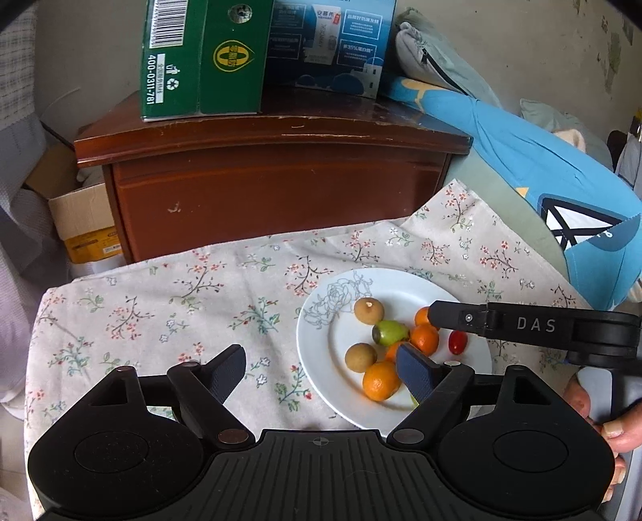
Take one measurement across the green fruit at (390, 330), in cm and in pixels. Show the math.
True size ≈ 3.4 cm
Edges: (372, 338), (405, 325)
Size in the image = √((405 - 372)² + (338 - 325)²) = 35 px
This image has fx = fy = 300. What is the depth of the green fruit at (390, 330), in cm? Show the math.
Depth = focal length · true size / size in the image = 300 · 3.4 / 35 = 29.1 cm
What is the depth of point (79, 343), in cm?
22.4
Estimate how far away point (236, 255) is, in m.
0.339
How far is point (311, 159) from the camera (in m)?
0.316
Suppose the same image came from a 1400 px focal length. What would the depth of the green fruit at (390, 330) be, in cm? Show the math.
Depth = focal length · true size / size in the image = 1400 · 3.4 / 35 = 136.0 cm
